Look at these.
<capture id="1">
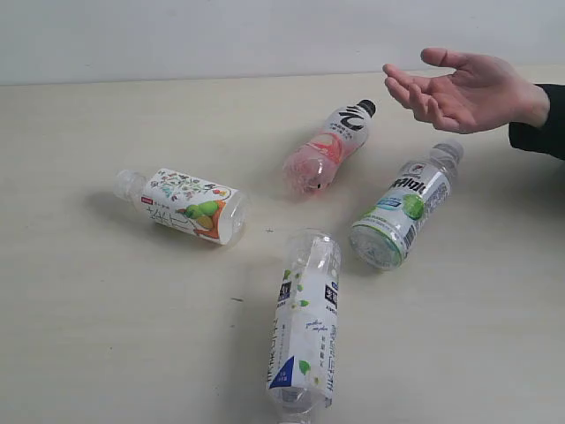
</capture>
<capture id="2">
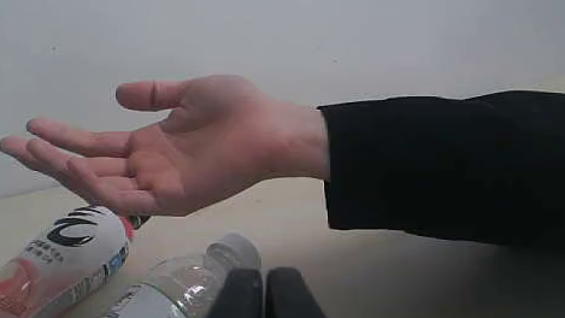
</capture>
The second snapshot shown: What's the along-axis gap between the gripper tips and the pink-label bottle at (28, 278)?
11 in.
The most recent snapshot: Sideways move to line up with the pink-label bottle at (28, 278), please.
Left by 7 in.
